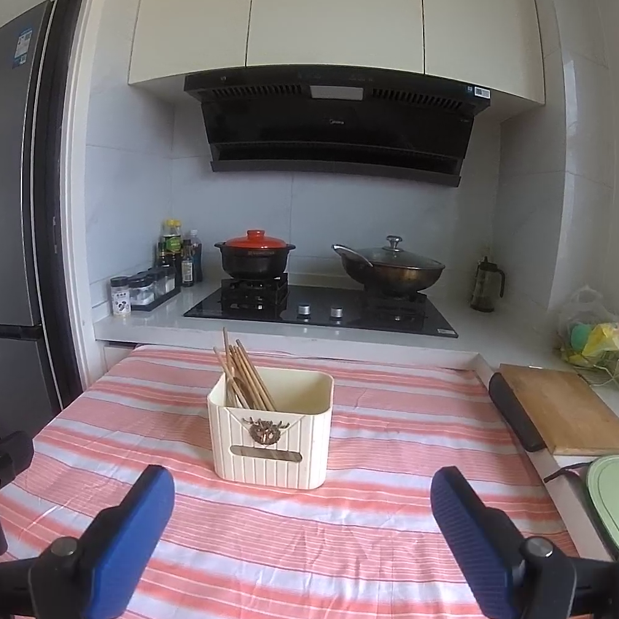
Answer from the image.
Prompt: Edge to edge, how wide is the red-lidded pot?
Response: 7.9 in

